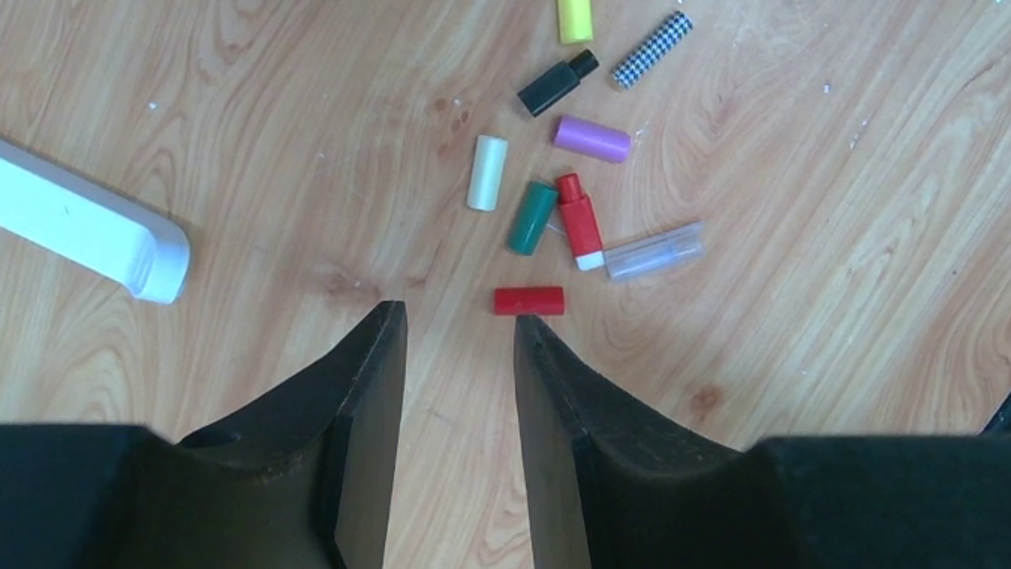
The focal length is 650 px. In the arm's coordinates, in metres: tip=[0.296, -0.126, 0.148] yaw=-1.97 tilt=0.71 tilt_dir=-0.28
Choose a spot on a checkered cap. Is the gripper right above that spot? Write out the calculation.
Checkered cap: pixel (652, 48)
Going straight down, the gripper lands at: (490, 232)
Error right in the picture ≈ 0.062 m
Error up in the picture ≈ 0.076 m
Picture right, in the arm's axes = (cos(yaw), sin(yaw)) = (cos(-1.97), sin(-1.97)) = (-0.389, -0.921)
Picture up, in the arm's axes = (-sin(yaw), cos(yaw)) = (0.921, -0.389)
Move = error right × picture right + error up × picture up = 0.062 × (-0.389, -0.921) + 0.076 × (0.921, -0.389) = (0.046, -0.087) m
Target = tip + move = (0.296, -0.126) + (0.046, -0.087) = (0.342, -0.213) m
Distance to move = √(0.046² + (-0.087)²) = 0.098 m
Lined up (within 0.02 m)? 0.098 ≥ 0.02, so no
